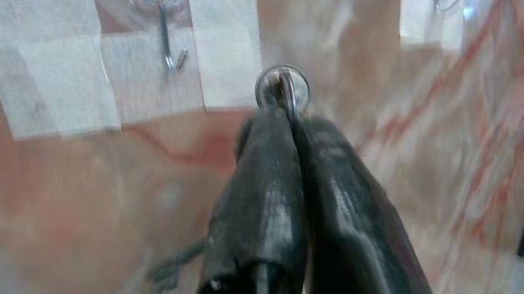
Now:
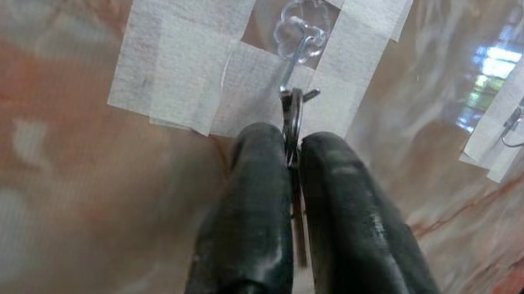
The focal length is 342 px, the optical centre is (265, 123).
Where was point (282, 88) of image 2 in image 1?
[167, 57]
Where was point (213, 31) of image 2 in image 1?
[72, 37]
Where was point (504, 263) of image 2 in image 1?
[514, 119]
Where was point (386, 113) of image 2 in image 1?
[293, 35]
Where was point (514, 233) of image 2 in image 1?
[509, 88]
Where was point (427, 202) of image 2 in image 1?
[389, 97]
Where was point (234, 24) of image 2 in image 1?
[88, 22]
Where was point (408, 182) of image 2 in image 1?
[357, 87]
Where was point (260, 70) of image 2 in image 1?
[138, 51]
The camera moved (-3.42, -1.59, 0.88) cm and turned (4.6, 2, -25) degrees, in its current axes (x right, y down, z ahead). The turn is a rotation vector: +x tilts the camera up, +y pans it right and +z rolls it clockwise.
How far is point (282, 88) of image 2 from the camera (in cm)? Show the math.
In image 1: (167, 57)
Lens distortion: small
With the camera's turn undone = (167, 57) rotated by (-4.6, -2, 25) degrees = (187, 46)
Shift in x = 187 - 282 = -95 px
Pixels from centre = 187 - 265 = -78 px
Depth = (focal length · move right - pixels from centre · move ahead) / shift = (342 · (-3.42) - (-78) · 0.88) / (-95) = (-1169.64 - (-68.64)) / (-95) = -1101 / (-95) = 11.6 cm
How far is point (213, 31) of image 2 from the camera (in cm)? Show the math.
In image 1: (72, 37)
Lens distortion: small
With the camera's turn undone = (72, 37) rotated by (-4.6, -2, 25) degrees = (110, -11)
Shift in x = 110 - 213 = -103 px
Pixels from centre = 110 - 265 = -155 px
Depth = (focal length · move right - pixels from centre · move ahead) / shift = (342 · (-3.42) - (-155) · 0.88) / (-103) = (-1169.64 - (-136.4)) / (-103) = -1033.24 / (-103) = 10.0 cm
